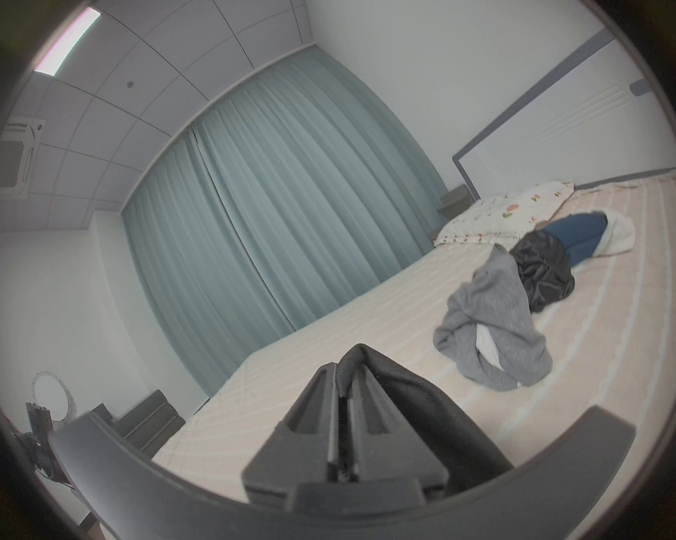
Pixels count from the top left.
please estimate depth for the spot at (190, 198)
Depth: 1.42 m.
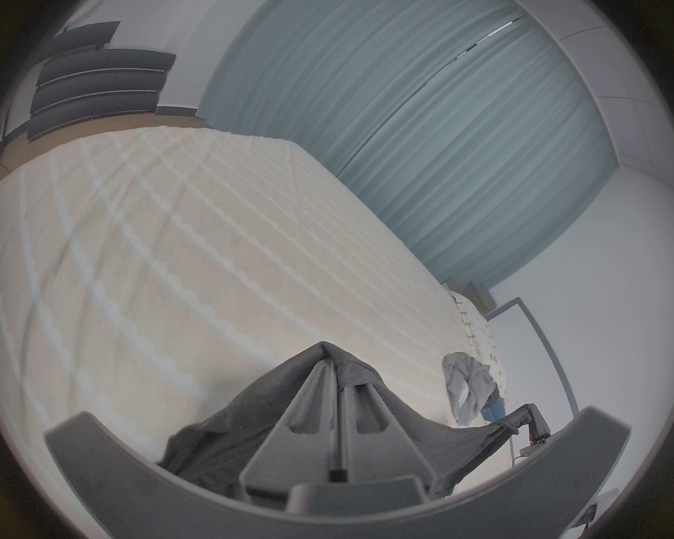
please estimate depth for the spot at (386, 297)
Depth: 0.51 m.
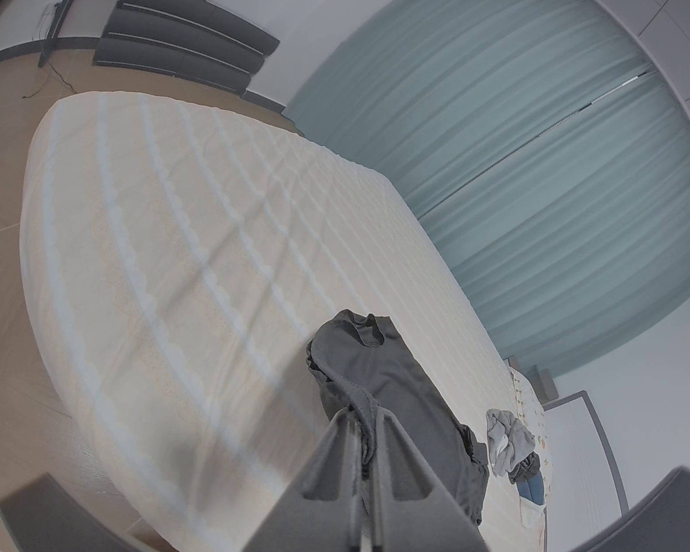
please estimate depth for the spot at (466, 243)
Depth: 1.44 m.
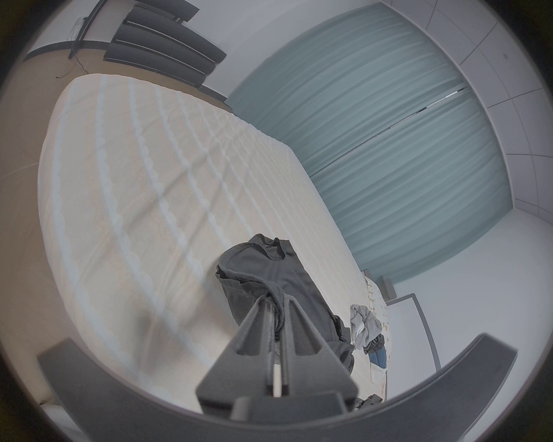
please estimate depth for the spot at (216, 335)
Depth: 0.17 m.
